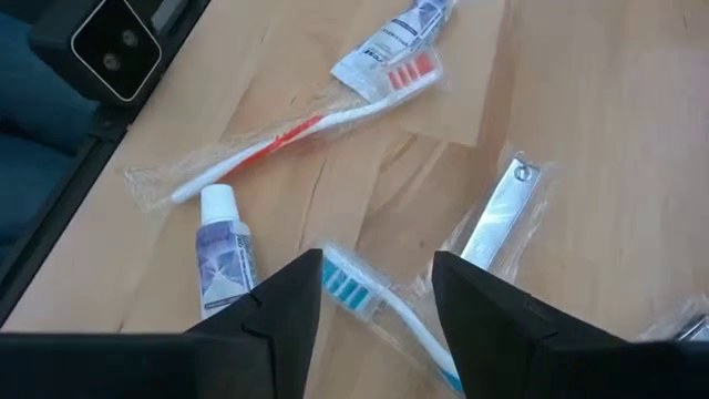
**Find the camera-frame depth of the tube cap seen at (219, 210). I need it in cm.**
16.7 centimetres.

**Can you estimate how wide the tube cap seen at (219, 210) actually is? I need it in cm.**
1.5 centimetres.

